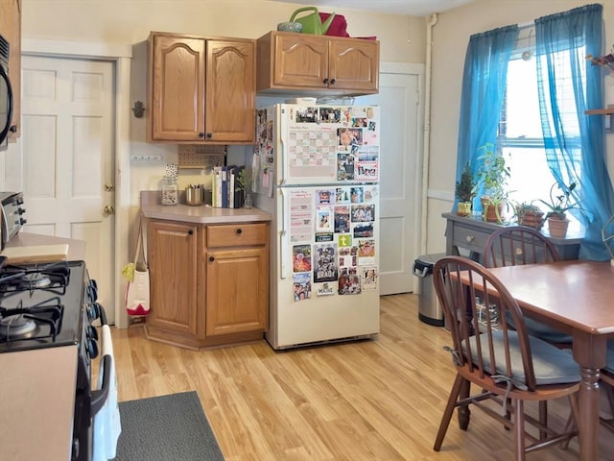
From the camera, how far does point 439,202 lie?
4785 mm

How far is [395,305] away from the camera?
4785mm

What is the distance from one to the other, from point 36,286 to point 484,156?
3103mm

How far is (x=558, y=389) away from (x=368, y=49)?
2.62 meters

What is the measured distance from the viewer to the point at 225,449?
253 cm

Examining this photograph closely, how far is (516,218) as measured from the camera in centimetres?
372

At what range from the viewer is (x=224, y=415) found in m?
2.84

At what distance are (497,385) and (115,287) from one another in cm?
287

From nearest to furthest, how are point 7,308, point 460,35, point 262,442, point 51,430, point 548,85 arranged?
point 51,430 < point 7,308 < point 262,442 < point 548,85 < point 460,35

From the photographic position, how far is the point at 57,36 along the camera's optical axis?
3729mm

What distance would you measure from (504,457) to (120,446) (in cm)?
171

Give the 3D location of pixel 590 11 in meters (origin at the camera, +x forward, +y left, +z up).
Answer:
(3.16, -1.59, 1.23)

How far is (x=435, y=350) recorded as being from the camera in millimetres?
3773

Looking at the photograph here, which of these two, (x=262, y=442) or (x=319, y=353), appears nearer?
(x=262, y=442)

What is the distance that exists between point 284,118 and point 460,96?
1.63 meters

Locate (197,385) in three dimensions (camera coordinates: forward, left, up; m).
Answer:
(3.18, 0.62, -0.87)

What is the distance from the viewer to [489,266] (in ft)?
10.1

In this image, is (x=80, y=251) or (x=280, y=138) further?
(x=280, y=138)

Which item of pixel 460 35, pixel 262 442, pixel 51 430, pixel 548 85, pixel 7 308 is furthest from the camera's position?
pixel 460 35

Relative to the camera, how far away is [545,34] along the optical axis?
345 centimetres

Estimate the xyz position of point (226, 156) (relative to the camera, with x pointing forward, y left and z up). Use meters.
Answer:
(4.23, 0.60, 0.56)

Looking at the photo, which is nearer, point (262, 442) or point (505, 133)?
point (262, 442)

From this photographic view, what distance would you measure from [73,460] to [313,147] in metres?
2.74
